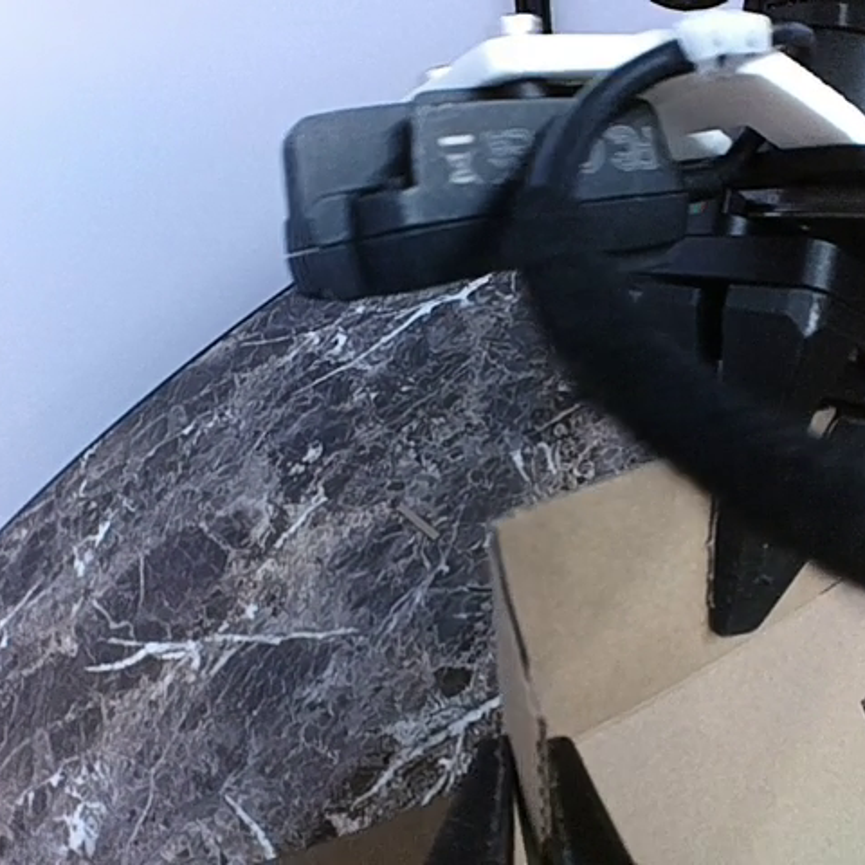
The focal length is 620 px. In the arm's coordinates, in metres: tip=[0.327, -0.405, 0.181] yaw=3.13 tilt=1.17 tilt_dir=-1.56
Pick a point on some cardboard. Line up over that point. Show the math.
Cardboard: at (728, 748)
Where the gripper would land: (560, 848)
Gap right in the picture ≈ 0.045 m
Gap up in the picture ≈ 0.012 m
Picture right, in the arm's axes = (cos(yaw), sin(yaw)) = (cos(3.13), sin(3.13)) = (-1.000, 0.012)
Picture up, in the arm's axes = (-sin(yaw), cos(yaw)) = (-0.012, -1.000)
Move = gap right * picture right + gap up * picture up = 0.045 * (-1.000, 0.012) + 0.012 * (-0.012, -1.000) = (-0.045, -0.011) m
Goal = tip + move = (0.327, -0.405) + (-0.045, -0.011) = (0.282, -0.416) m
Distance to move = sqrt((-0.045)^2 + (-0.011)^2) = 0.046 m
Lined up to begin with (within 0.02 m)? 0.046 >= 0.02, so no
